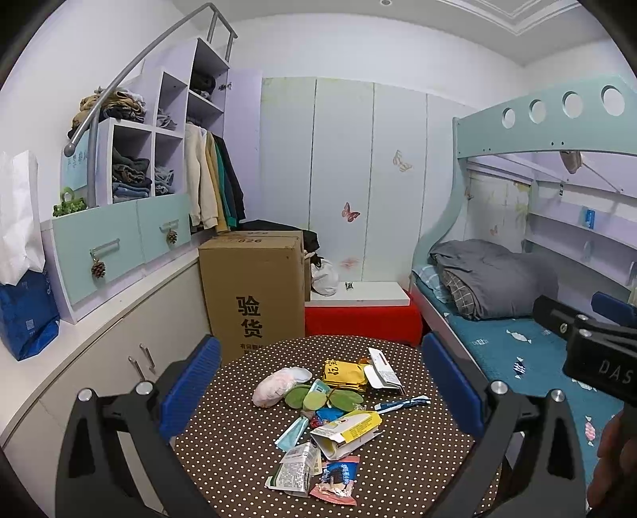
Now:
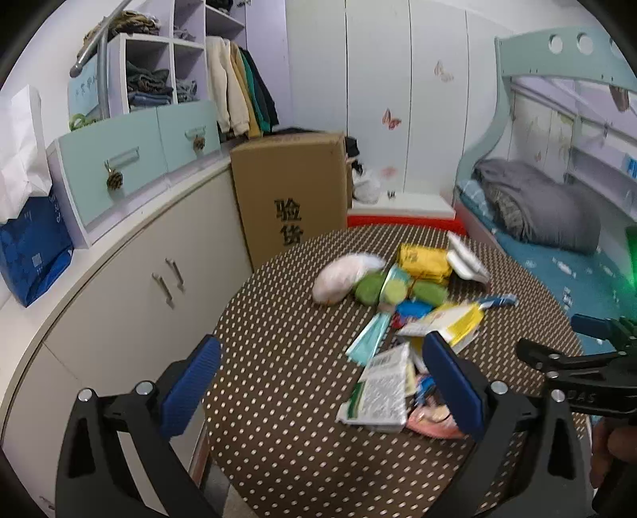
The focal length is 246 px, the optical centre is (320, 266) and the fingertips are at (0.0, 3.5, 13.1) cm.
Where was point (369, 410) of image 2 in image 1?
[282, 481]
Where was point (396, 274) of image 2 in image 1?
[318, 386]
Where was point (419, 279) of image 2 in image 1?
[337, 389]
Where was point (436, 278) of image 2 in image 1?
[354, 386]
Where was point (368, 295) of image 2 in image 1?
[294, 402]
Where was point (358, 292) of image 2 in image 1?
[286, 400]
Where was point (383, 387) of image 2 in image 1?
[291, 468]
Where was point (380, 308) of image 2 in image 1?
[302, 413]
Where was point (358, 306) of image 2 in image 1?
[287, 409]
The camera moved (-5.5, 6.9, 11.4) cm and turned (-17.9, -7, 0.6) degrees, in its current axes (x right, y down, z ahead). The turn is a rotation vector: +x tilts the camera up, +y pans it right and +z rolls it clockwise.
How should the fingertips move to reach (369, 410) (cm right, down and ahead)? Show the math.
In image 1: (282, 481)
Lens distortion: too large to triangulate
Depth by eye ≈ 18.0 cm
Right of the camera ≈ 4.2 cm
Down from the camera ≈ 12.3 cm
From the fingertips = (right, down, depth) − fingertips = (4.2, 12.3, 18.0) − (0.0, 3.5, 13.1) = (4.2, 8.8, 4.9) cm
Would closing now pinch that exact spot? no
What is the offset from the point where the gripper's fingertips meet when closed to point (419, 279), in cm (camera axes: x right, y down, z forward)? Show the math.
In image 1: (337, 389)
Lens distortion: too large to triangulate
Depth by eye ≈ 34.3 cm
Right of the camera ≈ 14.7 cm
Down from the camera ≈ 2.0 cm
From the fingertips = (right, down, depth) − fingertips = (14.7, 2.0, 34.3) − (0.0, 3.5, 13.1) = (14.7, -1.5, 21.2) cm
Would closing now pinch that exact spot? no
